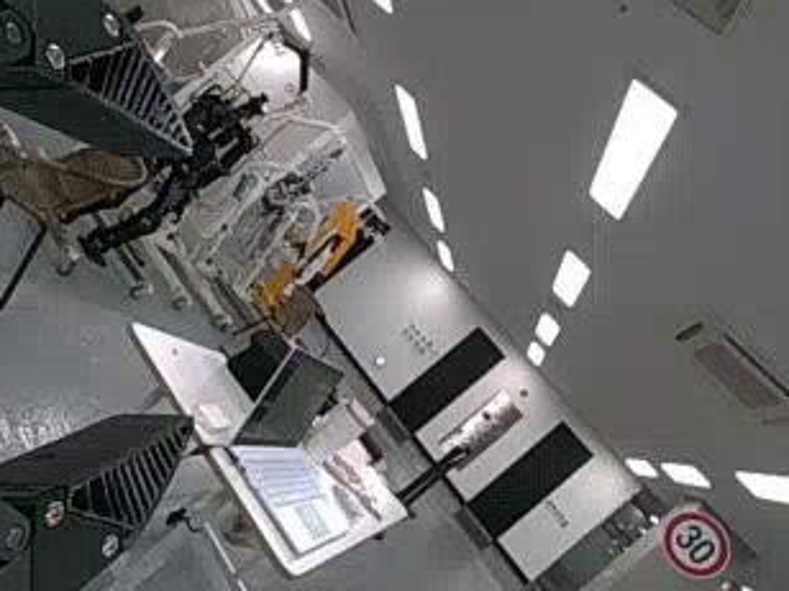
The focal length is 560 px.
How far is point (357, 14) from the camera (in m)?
5.202
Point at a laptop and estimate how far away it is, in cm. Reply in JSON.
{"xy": [290, 482], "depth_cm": 119.3}
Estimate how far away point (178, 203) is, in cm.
329.3
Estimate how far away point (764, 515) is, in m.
5.280
